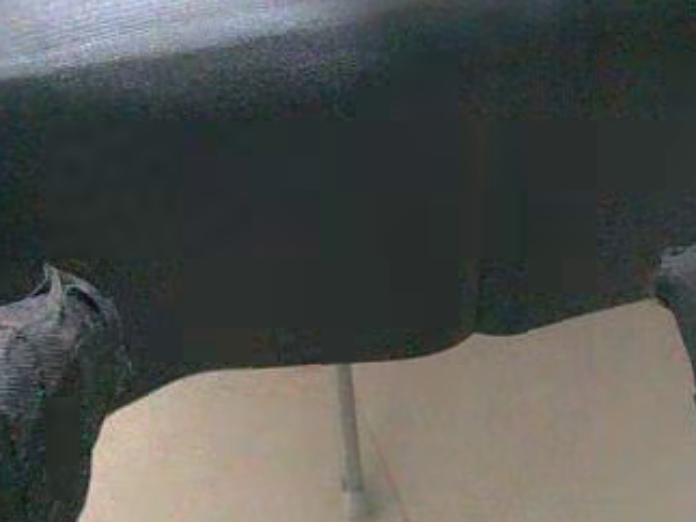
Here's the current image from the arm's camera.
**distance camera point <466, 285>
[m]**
0.362 m

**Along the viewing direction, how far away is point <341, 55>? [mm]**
283 mm

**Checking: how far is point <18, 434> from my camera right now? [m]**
0.075 m

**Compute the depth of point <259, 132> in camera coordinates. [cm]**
29.2 cm

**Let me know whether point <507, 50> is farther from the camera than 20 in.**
No

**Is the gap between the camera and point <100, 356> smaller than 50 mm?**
No

